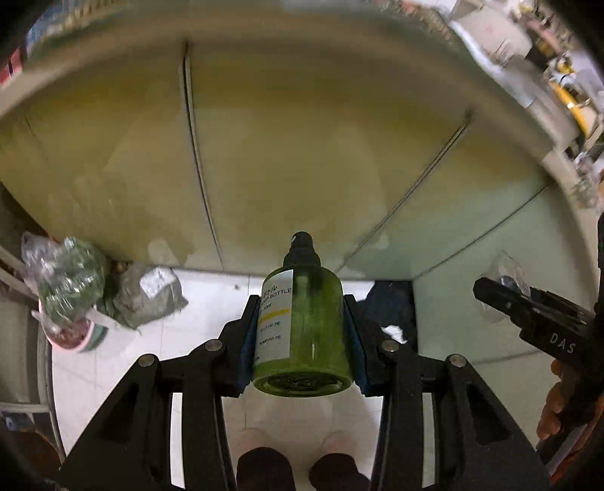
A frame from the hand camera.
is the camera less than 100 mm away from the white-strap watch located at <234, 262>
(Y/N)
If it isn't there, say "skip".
skip
Where in the image do you see the green pump bottle, and how far from the camera (in mm)? If it isn't there, say "skip".
<302, 332>, 77 mm
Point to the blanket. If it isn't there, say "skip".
skip
Can the camera see the cabinet doors right now? (Y/N)
Y.
Find a white floor and give the pixel. If it isn't there, say "skip".
<188, 340>
For this image, is the point at <331, 370> less than 45 mm away from the camera? (Y/N)
N.
What distance is the point at <346, 239> from the camera at?
496 mm.
